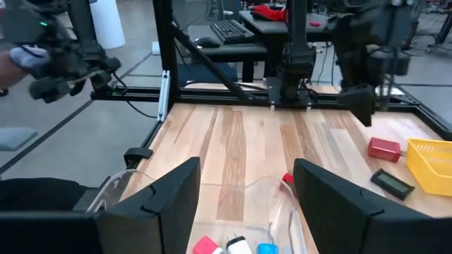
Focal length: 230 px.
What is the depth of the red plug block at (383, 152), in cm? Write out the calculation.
Actual size ~ 4.5 cm
Edge pixels: (382, 159), (386, 140)
Size in the image = sqrt((386 - 382)**2 + (159 - 140)**2) = 19 px
Depth = focal length * actual size / size in the image = 230 * 4.5 / 19 = 54.5 cm
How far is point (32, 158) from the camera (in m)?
1.792
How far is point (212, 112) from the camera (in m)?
0.692
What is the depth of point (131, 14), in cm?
514.0
